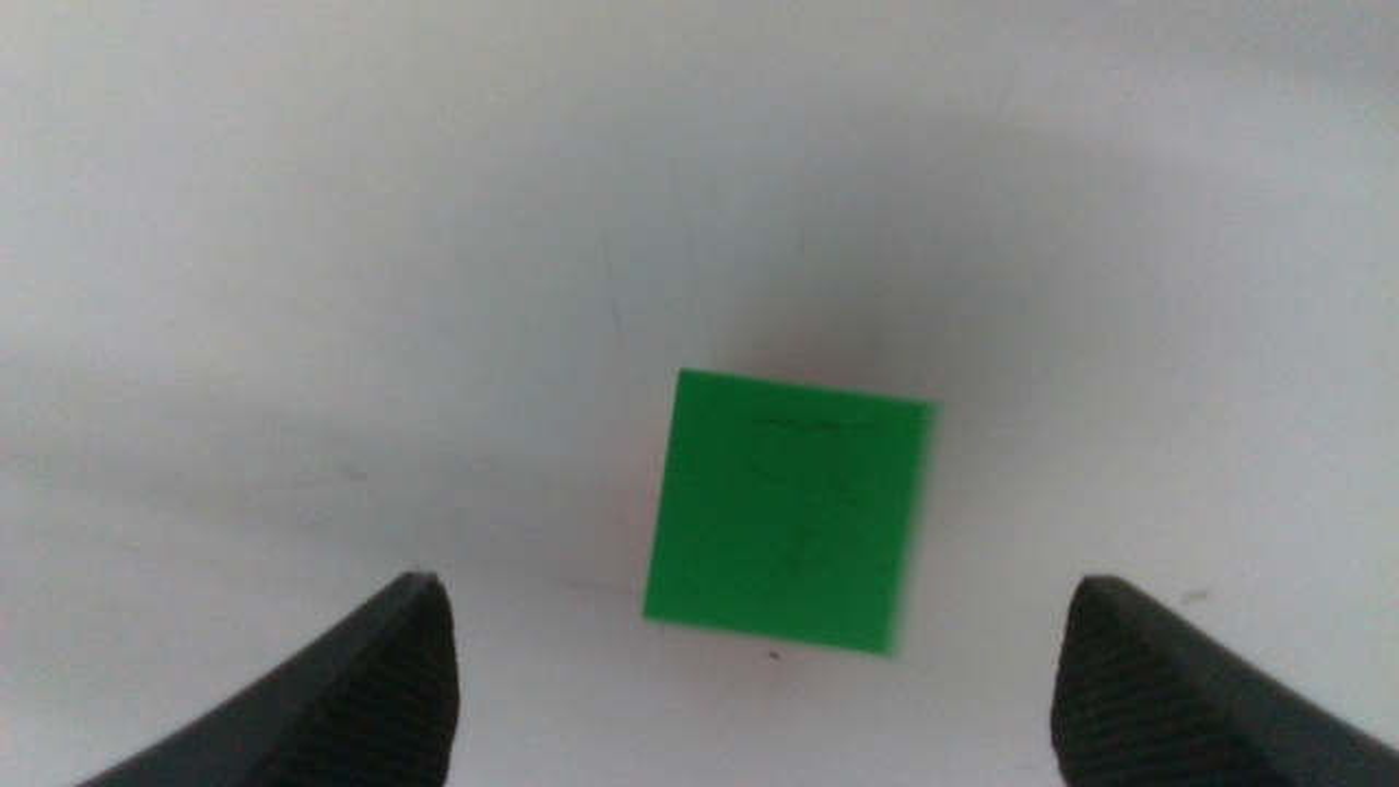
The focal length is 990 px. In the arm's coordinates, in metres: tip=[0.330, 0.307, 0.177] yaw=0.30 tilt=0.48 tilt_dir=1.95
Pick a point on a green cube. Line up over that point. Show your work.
Green cube: at (788, 508)
Spot straight below the gripper: (750, 603)
Gap right in the image ≈ 0.008 m
Gap up in the image ≈ 0.019 m
Image right, in the arm's axes = (cos(yaw), sin(yaw)) = (cos(0.30), sin(0.30)) = (0.955, 0.296)
Image up, in the arm's axes = (-sin(yaw), cos(yaw)) = (-0.296, 0.955)
Move = gap right × image right + gap up × image up = 0.008 × (0.955, 0.296) + 0.019 × (-0.296, 0.955) = (0.002, 0.021) m
Goal = tip + move = (0.330, 0.307) + (0.002, 0.021) = (0.332, 0.328) m
Length of the move = √(0.002² + 0.021²) = 0.021 m
Lined up already (within 0.02 m)? 0.021 ≥ 0.02, so no
